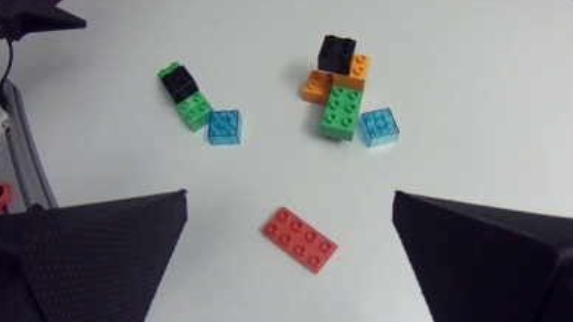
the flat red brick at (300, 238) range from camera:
280 mm
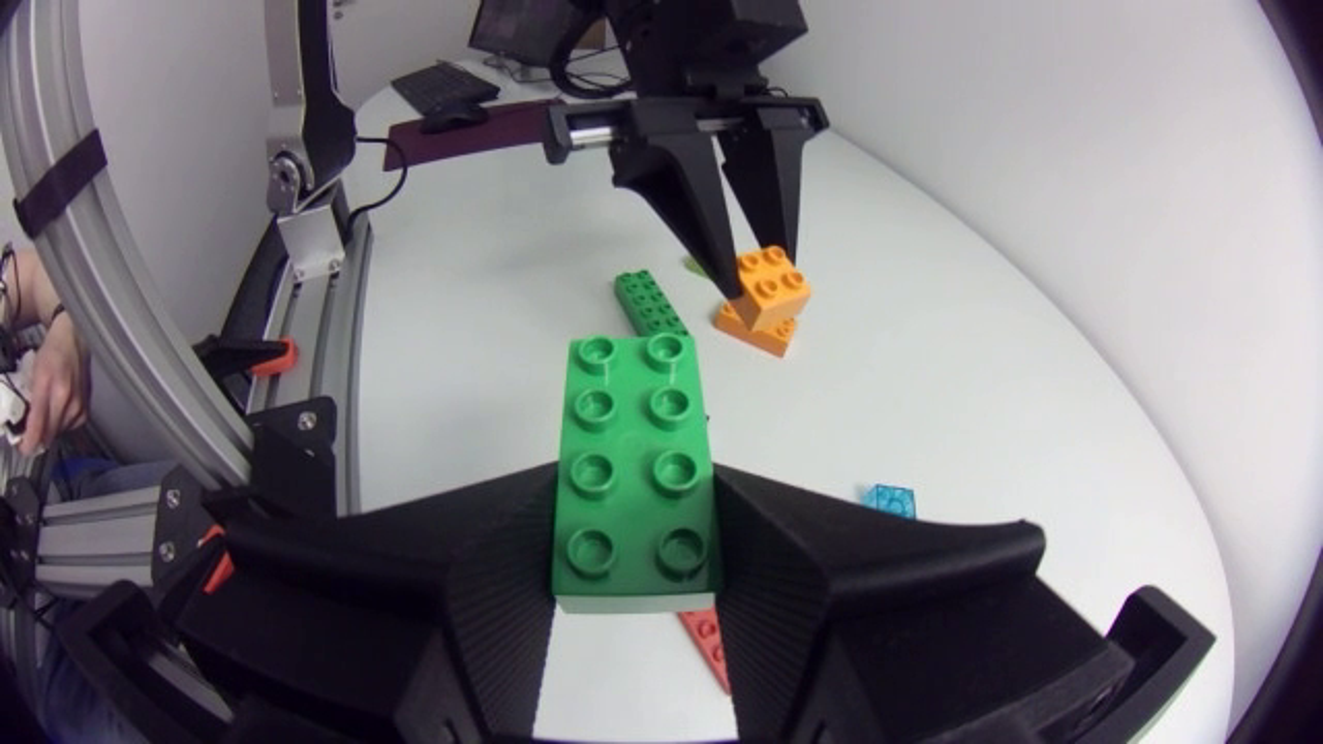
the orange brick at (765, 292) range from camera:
203 mm
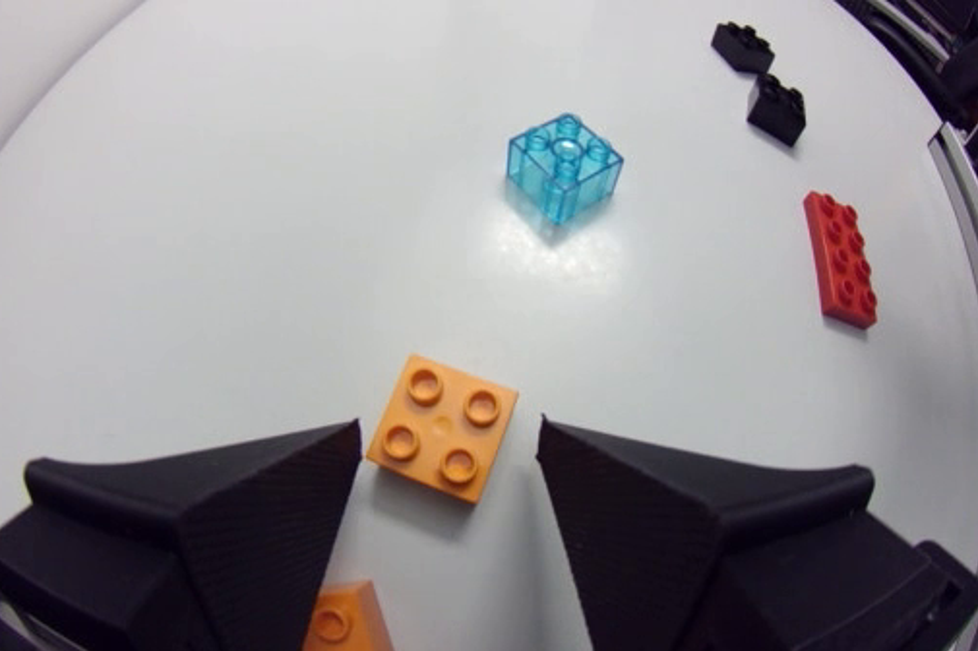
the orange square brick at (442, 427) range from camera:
109 mm
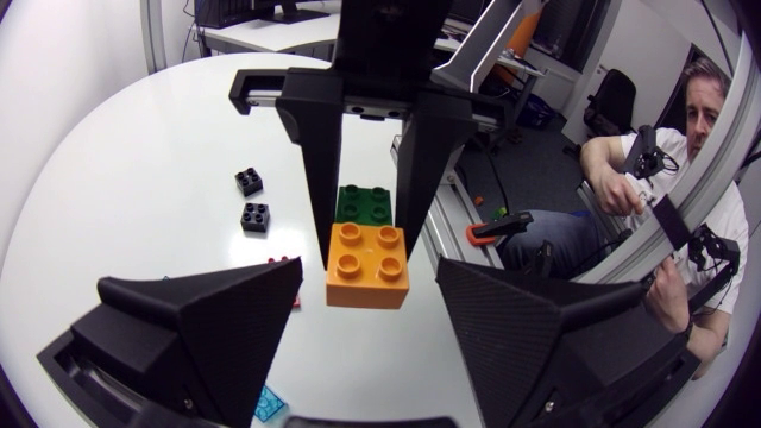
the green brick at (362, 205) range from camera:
137 mm
